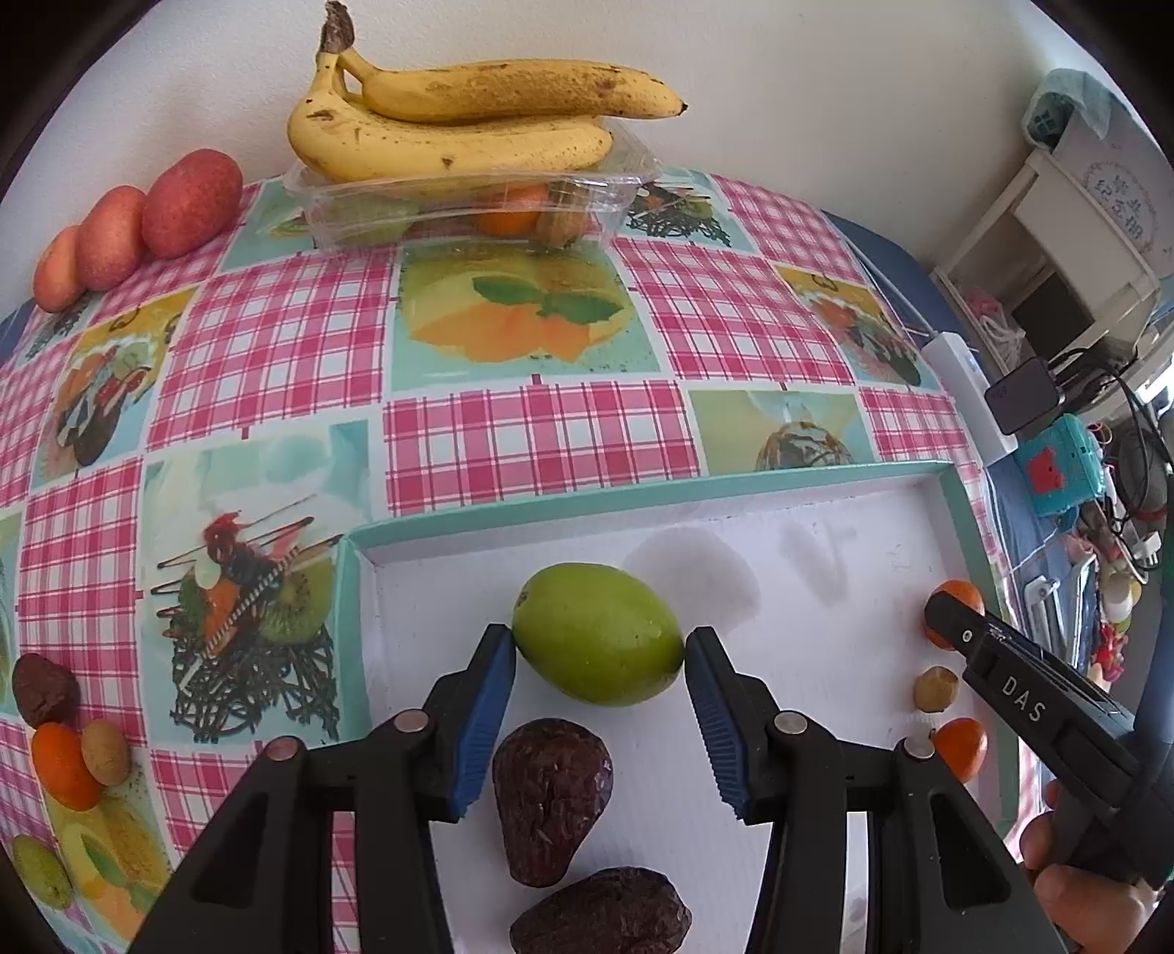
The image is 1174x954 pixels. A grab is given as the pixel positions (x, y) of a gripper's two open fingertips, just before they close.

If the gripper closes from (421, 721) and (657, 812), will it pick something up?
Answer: Yes

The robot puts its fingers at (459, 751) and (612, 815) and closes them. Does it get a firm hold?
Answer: Yes

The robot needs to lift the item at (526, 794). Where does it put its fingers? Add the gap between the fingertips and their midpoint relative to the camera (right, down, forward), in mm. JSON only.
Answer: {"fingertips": [[448, 766], [613, 823]], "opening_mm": 55, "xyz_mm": [-19, 86, 118]}

